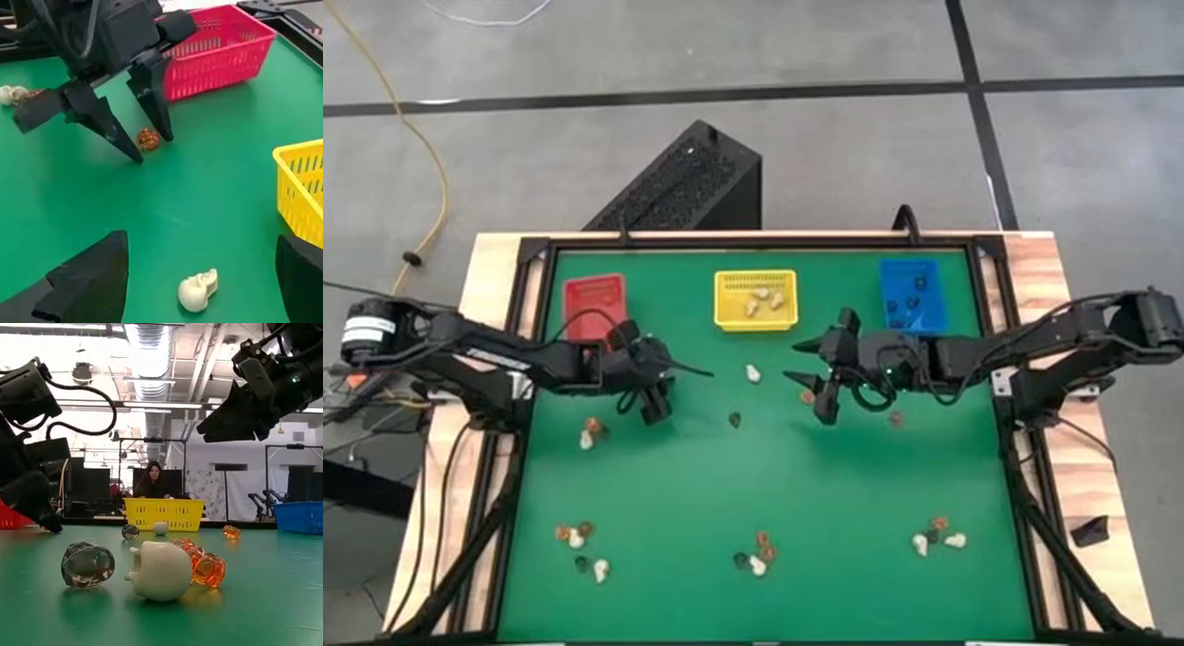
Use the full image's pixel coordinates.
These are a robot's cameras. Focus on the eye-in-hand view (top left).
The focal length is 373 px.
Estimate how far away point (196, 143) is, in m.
0.38
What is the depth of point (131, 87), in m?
0.39
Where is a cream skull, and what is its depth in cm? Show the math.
Location: (199, 289)
Opposite edges: (178, 299), (217, 286)
Span in the image = sqrt((217 - 178)**2 + (299 - 286)**2) = 41 px
True span ~ 2.8 cm
Depth = focal length * true span / span in the image = 373 * 2.8 / 41 = 25.5 cm
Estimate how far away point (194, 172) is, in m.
0.35
